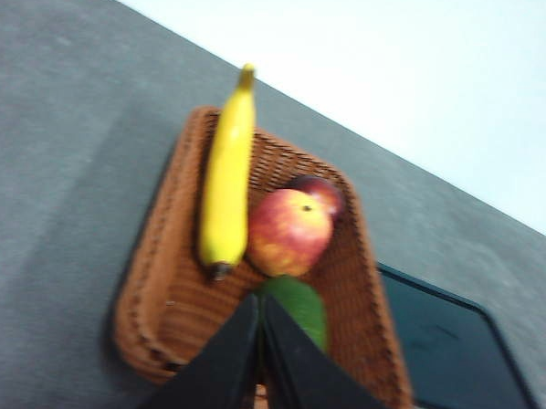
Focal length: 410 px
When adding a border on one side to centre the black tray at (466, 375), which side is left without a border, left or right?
left

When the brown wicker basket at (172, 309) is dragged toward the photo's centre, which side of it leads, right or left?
right

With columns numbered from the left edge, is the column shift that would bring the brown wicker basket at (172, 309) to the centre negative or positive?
positive

